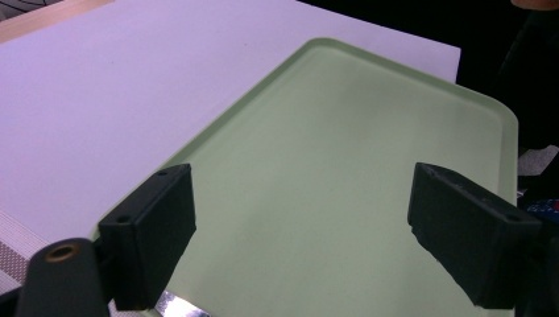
Q1. What's the distance from my viewpoint to the surface at <367, 29>?
A1. Roughly 18.2 inches

Q2. Guess how far the silvery utensil near <174, 304> is from the lens.
A2. Roughly 7.2 inches

Q3. What distance separates the surface at <202, 144> from the camera?
A3. Roughly 10.5 inches

Q4. What's the depth of the surface at <193, 130> in this frame?
A4. Roughly 11.2 inches

Q5. i need the depth for the surface at <392, 120>
A5. Roughly 12.6 inches

Q6. Can you tell how much farther the camera is from the surface at <323, 20> than from the surface at <285, 215>?
A6. Roughly 9.4 inches

